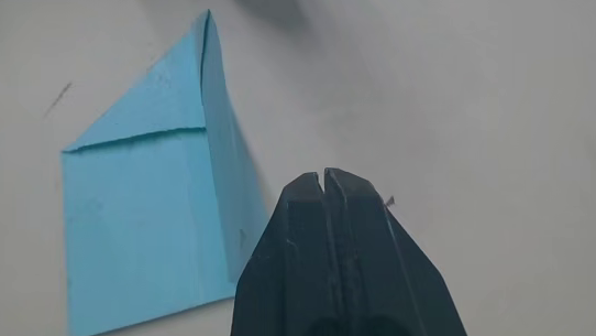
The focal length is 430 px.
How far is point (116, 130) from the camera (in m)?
0.175
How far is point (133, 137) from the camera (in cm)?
17.4
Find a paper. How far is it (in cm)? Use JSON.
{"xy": [166, 217], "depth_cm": 15.9}
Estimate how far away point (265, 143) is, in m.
0.182
